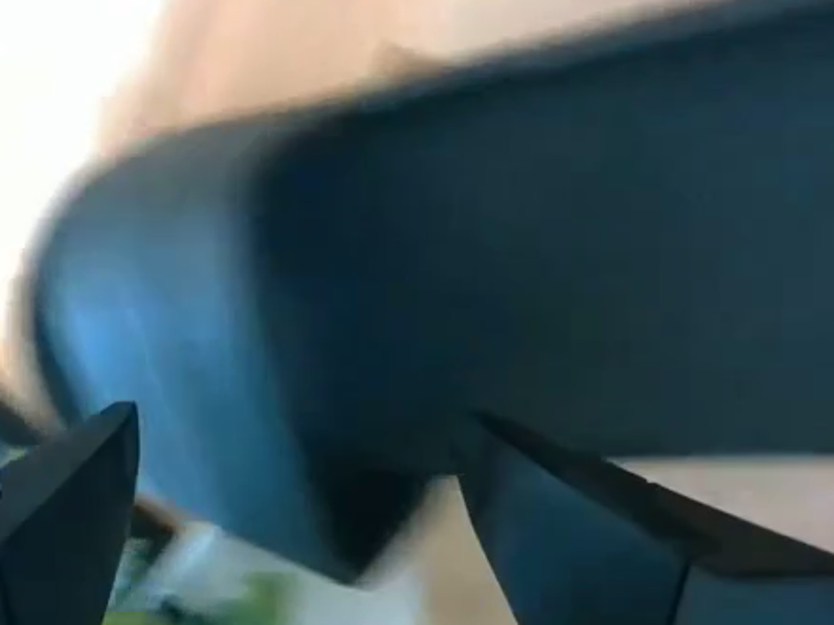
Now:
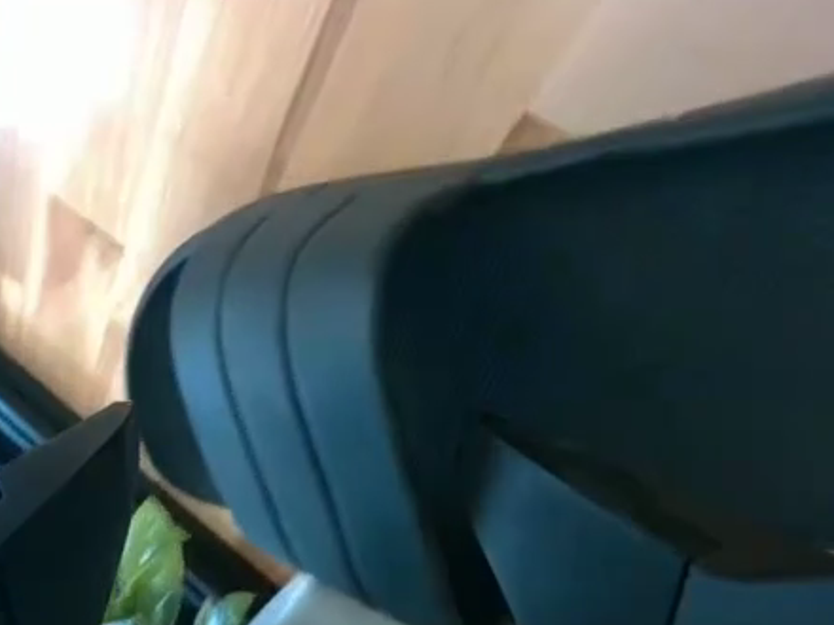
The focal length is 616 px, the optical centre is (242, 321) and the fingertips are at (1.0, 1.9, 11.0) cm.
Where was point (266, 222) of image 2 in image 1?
[154, 157]
